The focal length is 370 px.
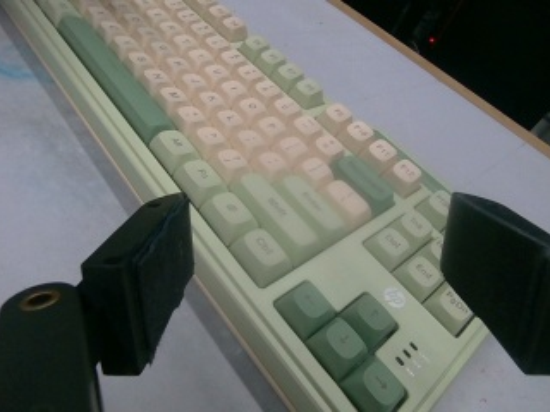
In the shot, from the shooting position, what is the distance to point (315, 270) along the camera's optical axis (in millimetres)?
162

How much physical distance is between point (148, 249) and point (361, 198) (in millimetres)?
135

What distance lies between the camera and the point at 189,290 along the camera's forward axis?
0.164 meters

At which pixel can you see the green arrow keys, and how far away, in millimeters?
[346, 335], 138 millimeters

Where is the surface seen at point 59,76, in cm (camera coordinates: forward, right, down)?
(22.2, -12.6, -7.6)

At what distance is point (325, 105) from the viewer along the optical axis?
0.248m

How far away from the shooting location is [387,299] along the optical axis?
16.1 centimetres

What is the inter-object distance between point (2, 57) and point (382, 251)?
25.3cm

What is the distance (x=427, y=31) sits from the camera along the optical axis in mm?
1792

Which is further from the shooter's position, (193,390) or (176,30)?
(176,30)

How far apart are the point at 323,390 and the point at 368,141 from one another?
0.469 feet

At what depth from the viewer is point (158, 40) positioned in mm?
244

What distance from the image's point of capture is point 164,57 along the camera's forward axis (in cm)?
23.2

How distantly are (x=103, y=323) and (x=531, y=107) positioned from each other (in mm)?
1784

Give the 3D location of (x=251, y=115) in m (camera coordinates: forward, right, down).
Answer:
(0.215, -0.013, -0.052)

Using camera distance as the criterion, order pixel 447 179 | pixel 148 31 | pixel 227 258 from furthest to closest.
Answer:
1. pixel 447 179
2. pixel 148 31
3. pixel 227 258

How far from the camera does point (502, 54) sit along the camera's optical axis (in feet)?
5.034

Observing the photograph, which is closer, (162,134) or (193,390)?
(193,390)
